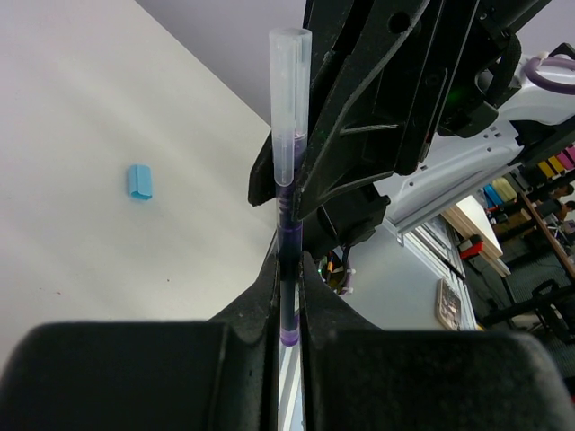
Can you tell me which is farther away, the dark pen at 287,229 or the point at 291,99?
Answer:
the dark pen at 287,229
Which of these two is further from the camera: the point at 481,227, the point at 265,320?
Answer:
the point at 481,227
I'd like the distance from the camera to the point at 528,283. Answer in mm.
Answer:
~3911 millimetres
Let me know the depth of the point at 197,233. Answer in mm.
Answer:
~416 millimetres
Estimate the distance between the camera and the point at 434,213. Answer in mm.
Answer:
~793 millimetres
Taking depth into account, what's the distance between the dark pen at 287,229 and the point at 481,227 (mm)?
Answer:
~1136 millimetres
